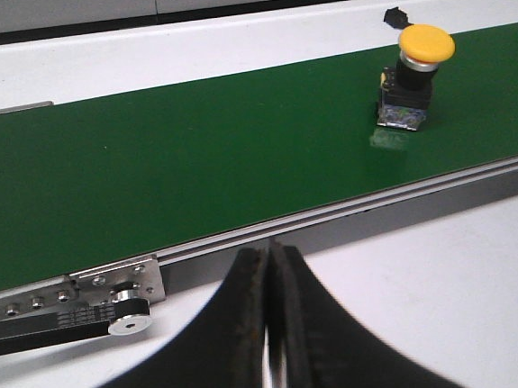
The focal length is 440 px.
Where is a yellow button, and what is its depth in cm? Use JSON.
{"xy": [425, 42], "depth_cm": 30.1}
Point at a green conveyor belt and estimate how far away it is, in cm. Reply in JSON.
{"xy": [91, 182], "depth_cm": 30.9}
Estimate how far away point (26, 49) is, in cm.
49.2
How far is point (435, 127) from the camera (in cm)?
35.8
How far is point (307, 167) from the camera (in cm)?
32.7
